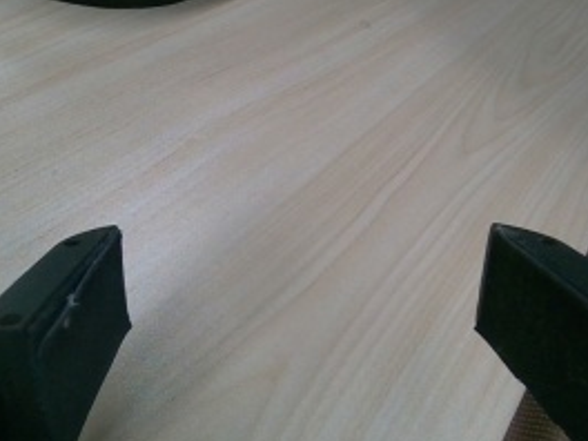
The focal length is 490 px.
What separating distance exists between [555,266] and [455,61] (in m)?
0.212

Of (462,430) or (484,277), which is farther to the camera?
(462,430)

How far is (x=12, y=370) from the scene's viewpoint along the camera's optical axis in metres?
0.062

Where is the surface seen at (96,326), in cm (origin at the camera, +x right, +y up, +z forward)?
(-3.5, -1.9, 8.3)

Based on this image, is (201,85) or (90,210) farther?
(201,85)

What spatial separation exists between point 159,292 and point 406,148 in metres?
0.128

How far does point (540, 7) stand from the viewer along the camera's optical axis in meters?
0.341

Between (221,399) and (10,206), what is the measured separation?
0.083 meters

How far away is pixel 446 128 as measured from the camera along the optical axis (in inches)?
9.23

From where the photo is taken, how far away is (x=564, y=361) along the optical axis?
77 millimetres

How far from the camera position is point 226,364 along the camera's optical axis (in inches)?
5.47

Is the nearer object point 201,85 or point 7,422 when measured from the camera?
point 7,422

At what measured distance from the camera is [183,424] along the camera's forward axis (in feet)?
0.416

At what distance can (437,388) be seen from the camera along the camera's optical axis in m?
0.164

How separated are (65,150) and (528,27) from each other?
297 mm

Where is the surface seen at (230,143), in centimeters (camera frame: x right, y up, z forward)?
(-2.4, 2.8, 17.8)

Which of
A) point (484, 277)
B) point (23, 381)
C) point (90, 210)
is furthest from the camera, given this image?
point (90, 210)

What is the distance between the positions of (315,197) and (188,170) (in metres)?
0.048

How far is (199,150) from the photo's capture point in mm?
171

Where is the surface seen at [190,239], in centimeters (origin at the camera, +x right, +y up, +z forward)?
(-3.3, -0.6, 15.3)

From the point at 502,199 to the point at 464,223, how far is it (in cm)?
3.1

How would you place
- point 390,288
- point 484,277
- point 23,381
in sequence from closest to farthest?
point 23,381 → point 484,277 → point 390,288

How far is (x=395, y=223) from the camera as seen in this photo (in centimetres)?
19.1
